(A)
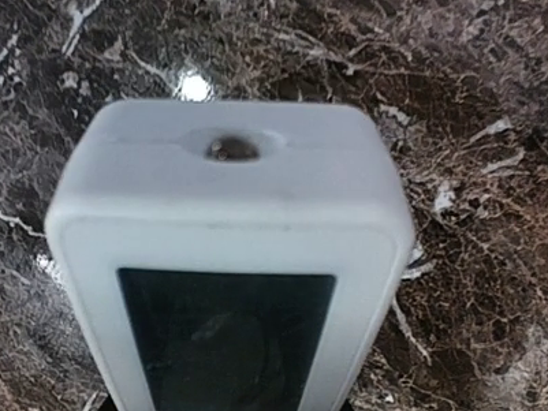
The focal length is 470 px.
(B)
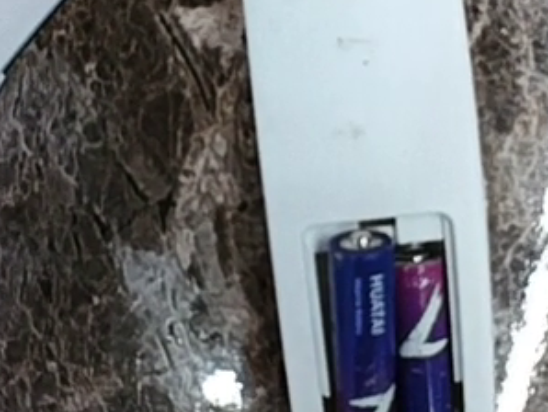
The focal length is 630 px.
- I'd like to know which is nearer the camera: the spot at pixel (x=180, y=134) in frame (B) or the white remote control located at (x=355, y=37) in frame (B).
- The white remote control located at (x=355, y=37) in frame (B)
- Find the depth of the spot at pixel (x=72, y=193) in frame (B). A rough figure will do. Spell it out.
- Thirteen centimetres
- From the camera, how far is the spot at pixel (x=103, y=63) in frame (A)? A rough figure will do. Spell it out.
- Twenty-six centimetres
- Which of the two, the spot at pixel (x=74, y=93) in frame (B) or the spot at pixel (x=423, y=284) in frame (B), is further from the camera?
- The spot at pixel (x=74, y=93) in frame (B)
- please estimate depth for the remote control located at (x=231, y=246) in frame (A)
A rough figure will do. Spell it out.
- Five centimetres
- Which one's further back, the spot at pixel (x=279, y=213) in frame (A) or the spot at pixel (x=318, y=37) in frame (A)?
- The spot at pixel (x=318, y=37) in frame (A)
